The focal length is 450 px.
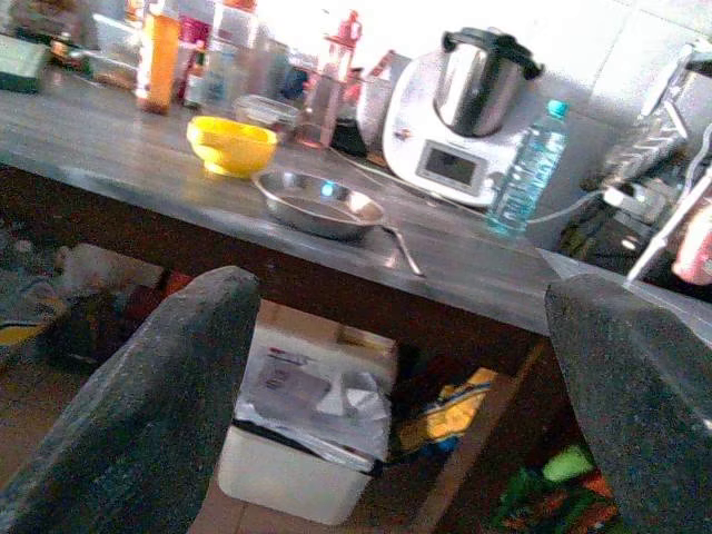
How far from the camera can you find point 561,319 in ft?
0.32

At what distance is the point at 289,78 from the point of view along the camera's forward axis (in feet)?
3.38

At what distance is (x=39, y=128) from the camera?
526 millimetres

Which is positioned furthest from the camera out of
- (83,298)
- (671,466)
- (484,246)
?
(83,298)

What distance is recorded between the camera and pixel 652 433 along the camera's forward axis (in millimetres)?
66

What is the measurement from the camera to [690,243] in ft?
2.42

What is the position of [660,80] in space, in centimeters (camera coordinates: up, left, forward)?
(39.4, -66.9, 98.0)

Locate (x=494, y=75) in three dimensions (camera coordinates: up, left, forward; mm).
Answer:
(345, -260, 833)

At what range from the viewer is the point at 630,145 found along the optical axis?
95.0 centimetres

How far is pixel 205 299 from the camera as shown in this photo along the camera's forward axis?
0.08 metres

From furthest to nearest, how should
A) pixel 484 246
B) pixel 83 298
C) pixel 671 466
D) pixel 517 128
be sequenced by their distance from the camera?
pixel 83 298 → pixel 517 128 → pixel 484 246 → pixel 671 466

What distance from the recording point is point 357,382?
3.314 ft

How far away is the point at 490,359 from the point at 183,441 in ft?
1.70

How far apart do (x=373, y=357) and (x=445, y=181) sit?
1.497ft

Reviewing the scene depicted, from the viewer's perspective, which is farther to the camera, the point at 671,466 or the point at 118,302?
the point at 118,302

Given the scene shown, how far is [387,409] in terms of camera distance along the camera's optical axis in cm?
95.9

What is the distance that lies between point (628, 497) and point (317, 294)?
0.45 metres

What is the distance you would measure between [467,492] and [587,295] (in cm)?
64.2

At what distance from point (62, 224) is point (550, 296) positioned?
1.755 feet

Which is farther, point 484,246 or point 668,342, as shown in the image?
point 484,246

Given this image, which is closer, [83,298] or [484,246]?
[484,246]

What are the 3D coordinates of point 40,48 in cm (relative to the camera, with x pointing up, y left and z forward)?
(40.7, 60.3, 86.4)

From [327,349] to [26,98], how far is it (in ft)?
2.36
